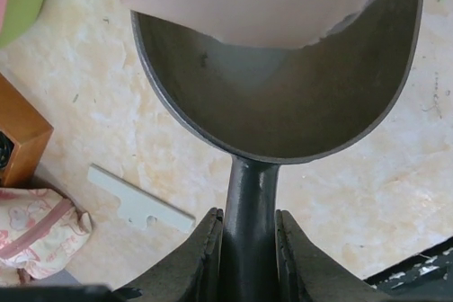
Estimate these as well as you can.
Say whether the scoop at <279, 106> is left of the gripper. Answer: No
What distance is the scoop at <279, 106> from the camera at? Answer: I'd say 138mm.
